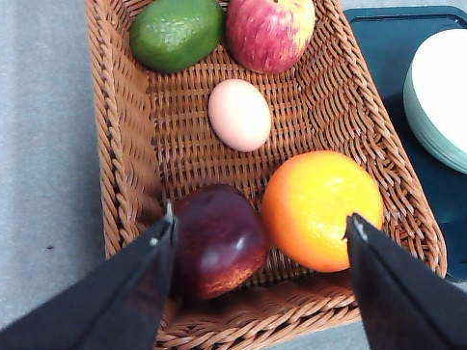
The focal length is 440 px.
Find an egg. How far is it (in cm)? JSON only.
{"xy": [239, 114], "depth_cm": 31.1}
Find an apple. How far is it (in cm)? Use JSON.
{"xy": [271, 17], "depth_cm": 32.4}
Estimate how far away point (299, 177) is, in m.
0.274
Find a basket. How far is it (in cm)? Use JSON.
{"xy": [162, 151], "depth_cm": 32.4}
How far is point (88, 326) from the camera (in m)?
0.075
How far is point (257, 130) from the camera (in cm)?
31.0
